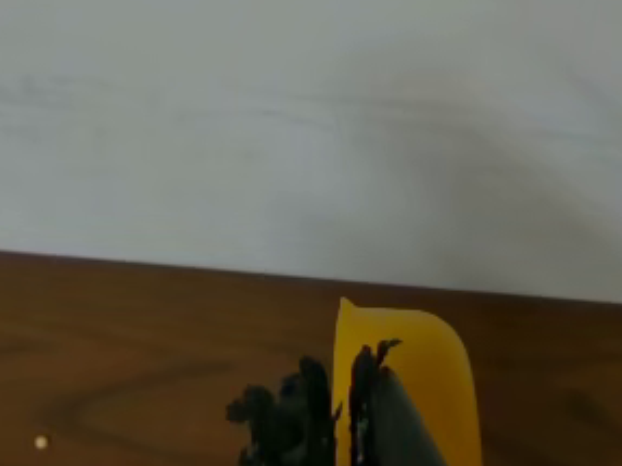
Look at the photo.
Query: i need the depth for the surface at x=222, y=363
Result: 43.1 centimeters
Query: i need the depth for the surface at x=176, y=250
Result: 45.6 centimeters
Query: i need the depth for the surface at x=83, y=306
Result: 45.3 centimeters
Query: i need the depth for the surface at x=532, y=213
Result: 40.0 centimeters
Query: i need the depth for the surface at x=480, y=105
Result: 34.3 centimeters
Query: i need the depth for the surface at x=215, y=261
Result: 46.3 centimeters
